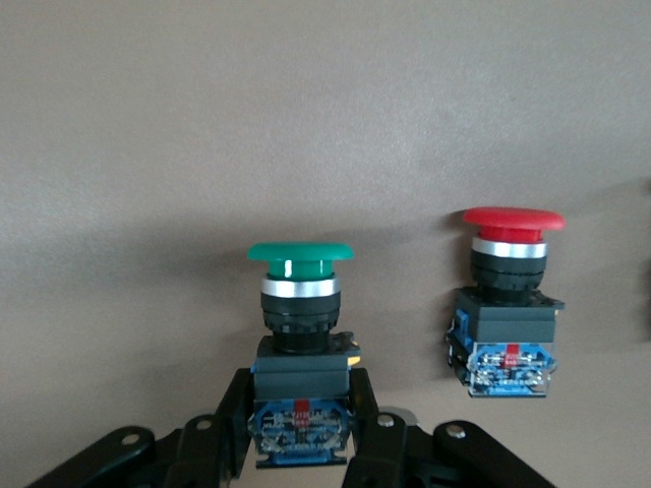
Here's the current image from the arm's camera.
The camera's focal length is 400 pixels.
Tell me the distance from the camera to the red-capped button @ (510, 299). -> 0.159m
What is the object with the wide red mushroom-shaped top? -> It is a push-button switch with a red mushroom-shaped cap.
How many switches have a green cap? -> Just one.
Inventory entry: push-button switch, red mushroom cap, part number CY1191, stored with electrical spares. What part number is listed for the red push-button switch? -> The part number listed for the red push-button switch is CY1191.
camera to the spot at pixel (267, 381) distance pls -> 0.137m
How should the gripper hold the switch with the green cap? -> Grip it firmly but gently by the sides of its body, without pressing on the green cap or crushing the clear blue housing.
